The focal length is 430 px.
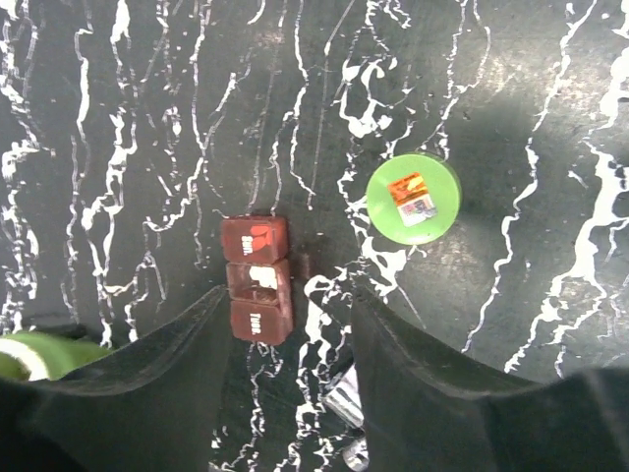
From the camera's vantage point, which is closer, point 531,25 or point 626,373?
point 626,373

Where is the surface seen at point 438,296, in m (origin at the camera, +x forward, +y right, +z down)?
(0.256, 0.073, 0.036)

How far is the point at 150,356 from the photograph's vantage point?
0.270 feet

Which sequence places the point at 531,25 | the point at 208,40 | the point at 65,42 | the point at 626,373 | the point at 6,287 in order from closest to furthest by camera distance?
the point at 626,373 < the point at 531,25 < the point at 208,40 < the point at 65,42 < the point at 6,287

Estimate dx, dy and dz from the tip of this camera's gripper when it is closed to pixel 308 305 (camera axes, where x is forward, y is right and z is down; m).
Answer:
(0.145, 0.004, 0.027)

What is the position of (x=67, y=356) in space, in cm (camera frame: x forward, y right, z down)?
(16.2, -9.7, 4.7)

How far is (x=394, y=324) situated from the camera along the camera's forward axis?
106 millimetres

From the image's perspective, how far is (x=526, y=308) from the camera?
0.782 feet

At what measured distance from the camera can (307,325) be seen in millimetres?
298

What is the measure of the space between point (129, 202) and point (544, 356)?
307 mm

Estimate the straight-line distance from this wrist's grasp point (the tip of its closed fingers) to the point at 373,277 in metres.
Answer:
0.129

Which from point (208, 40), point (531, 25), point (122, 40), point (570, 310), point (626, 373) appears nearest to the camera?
point (626, 373)

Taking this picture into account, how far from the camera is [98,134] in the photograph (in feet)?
1.079

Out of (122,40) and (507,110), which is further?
(122,40)

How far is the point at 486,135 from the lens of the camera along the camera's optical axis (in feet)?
0.735

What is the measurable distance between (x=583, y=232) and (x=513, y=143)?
0.186ft

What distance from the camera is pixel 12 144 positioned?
0.374 metres

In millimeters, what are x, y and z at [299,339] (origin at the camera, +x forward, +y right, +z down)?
(303, -11, 74)

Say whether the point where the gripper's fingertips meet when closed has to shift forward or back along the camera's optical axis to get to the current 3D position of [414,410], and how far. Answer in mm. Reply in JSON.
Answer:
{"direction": "back", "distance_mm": 79}

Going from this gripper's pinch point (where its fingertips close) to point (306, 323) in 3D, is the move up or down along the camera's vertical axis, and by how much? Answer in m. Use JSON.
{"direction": "down", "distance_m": 0.040}

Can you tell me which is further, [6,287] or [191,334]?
[6,287]

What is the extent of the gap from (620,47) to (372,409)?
7.75 inches

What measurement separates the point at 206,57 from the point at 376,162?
132 millimetres

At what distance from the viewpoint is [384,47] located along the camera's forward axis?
0.232m

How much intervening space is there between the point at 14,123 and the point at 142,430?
41.0cm

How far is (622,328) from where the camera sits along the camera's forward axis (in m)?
0.222

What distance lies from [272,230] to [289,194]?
0.028m
